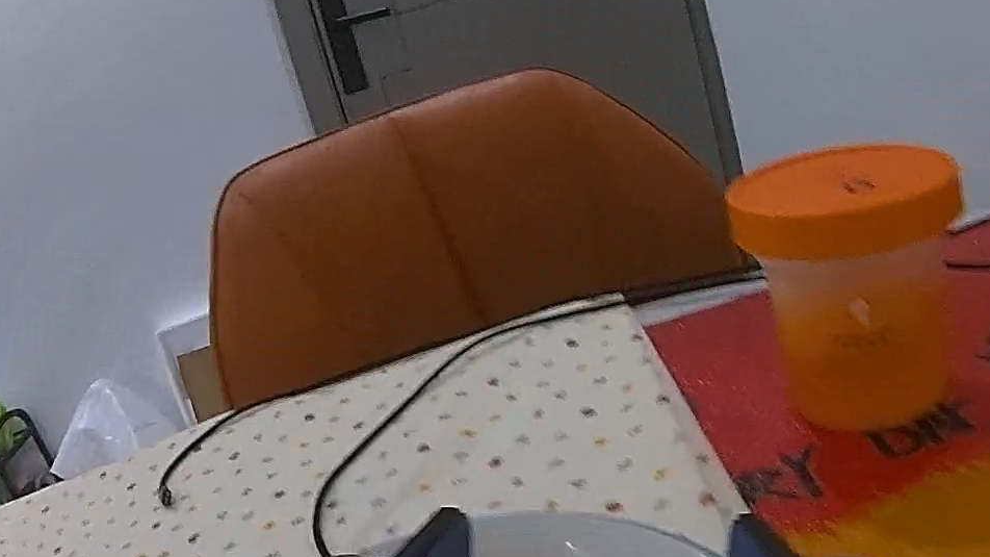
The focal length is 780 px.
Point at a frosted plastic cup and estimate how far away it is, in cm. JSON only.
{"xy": [841, 228], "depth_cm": 27.7}
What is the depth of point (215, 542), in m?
0.365
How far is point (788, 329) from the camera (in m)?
0.328
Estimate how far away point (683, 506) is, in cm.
30.2
